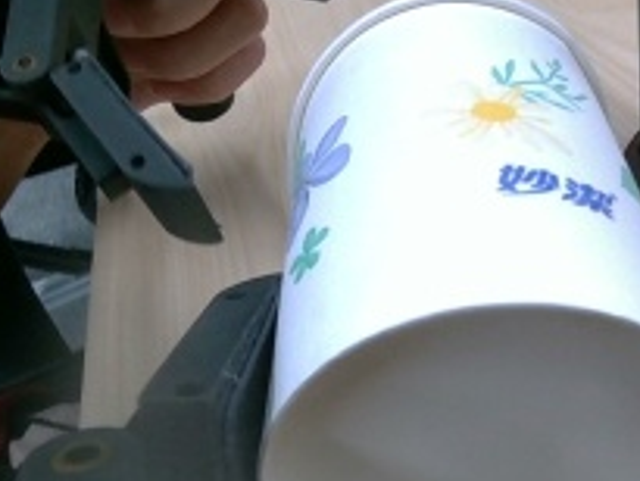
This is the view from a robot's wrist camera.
camera to the single paper cup at (497, 332) distance pls
Answer: 54 millimetres
From the camera, how far is the surface at (210, 326)?
Answer: 75 millimetres
Where along the depth axis is the surface at (251, 167), counting from the camera?
Answer: 293 millimetres
